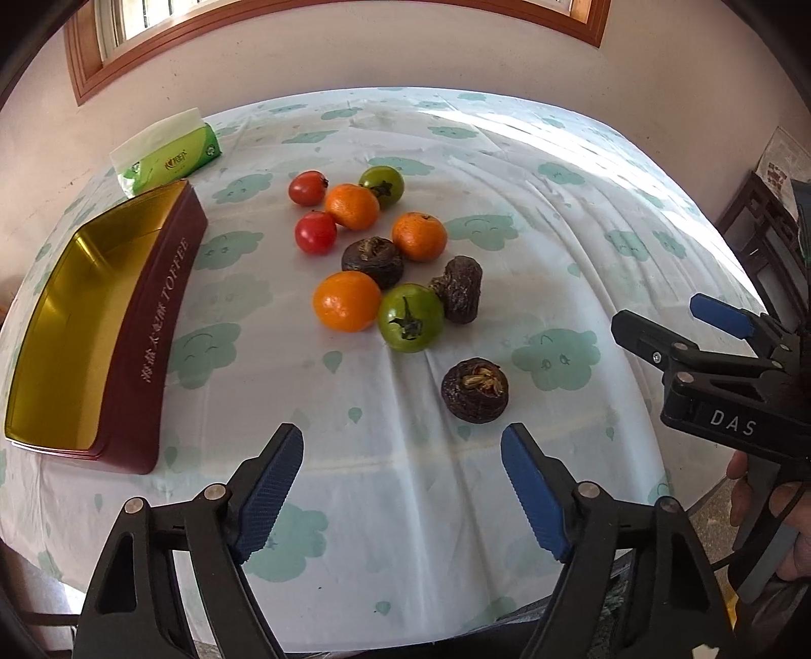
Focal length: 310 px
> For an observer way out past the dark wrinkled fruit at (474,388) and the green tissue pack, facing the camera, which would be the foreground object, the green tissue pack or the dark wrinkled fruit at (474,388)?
the green tissue pack
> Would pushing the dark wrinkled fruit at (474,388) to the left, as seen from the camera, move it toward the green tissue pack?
yes
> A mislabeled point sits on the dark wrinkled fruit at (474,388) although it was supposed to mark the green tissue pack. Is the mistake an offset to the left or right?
right
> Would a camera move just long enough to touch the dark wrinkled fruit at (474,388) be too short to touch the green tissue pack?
yes
